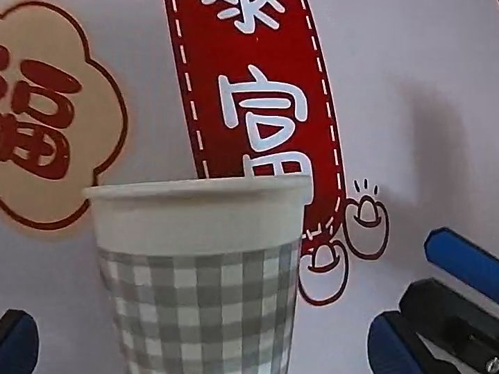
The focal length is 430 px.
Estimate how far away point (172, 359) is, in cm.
11.3
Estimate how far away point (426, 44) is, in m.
0.300
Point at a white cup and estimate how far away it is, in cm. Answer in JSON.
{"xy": [198, 259], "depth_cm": 10.7}
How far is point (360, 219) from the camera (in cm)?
23.0
